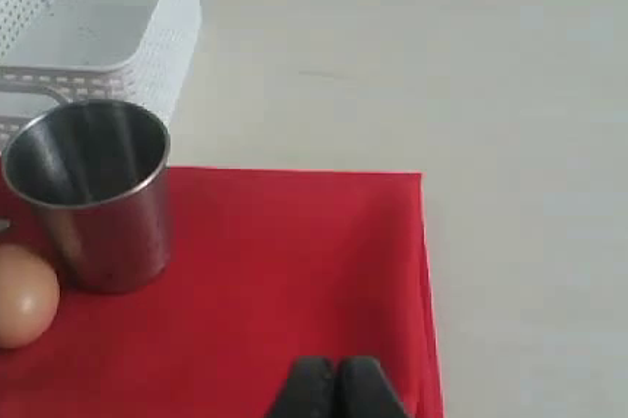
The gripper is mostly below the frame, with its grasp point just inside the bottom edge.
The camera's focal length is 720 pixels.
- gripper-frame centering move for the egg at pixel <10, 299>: Left by 14.7cm and down by 8.5cm.
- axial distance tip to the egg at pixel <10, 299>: 20.3cm.
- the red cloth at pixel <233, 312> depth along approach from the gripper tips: 23.1cm.
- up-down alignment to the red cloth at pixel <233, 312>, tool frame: Down by 10.8cm.
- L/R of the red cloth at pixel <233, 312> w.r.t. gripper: Left.
